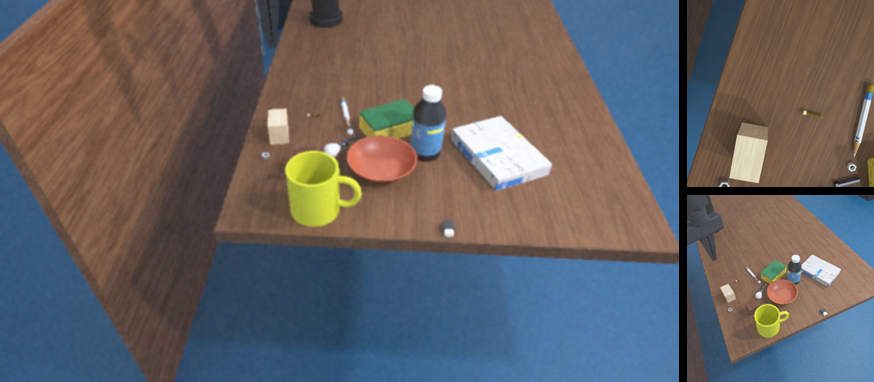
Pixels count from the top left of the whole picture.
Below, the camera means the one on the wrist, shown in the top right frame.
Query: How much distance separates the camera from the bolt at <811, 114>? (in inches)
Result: 10.4 in, roughly.
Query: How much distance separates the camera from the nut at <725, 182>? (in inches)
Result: 10.7 in, roughly.
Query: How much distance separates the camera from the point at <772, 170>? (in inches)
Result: 11.1 in, roughly.
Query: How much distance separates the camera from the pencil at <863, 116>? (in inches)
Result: 10.4 in, roughly.
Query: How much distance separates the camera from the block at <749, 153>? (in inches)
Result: 9.0 in, roughly.
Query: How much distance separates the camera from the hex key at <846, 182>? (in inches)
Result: 11.2 in, roughly.
